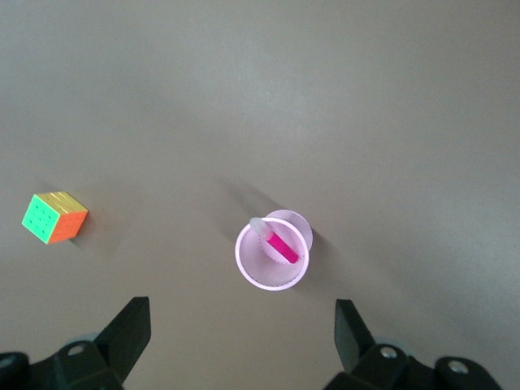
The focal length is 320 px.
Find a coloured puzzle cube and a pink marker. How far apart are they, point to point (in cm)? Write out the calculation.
Coloured puzzle cube: at (54, 215), depth ≈ 49.8 cm
Pink marker: at (262, 229), depth ≈ 36.9 cm
Gap in the image plane ≈ 33.1 cm
Depth gap = 49.8 - 36.9 = 12.9 cm
Distance = sqrt(gap in the image plane^2 + depth gap^2) = sqrt(33.1^2 + 12.9^2) = 35.5 cm
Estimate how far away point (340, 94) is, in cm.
42.9
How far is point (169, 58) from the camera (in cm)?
48.5
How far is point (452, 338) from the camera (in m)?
0.428
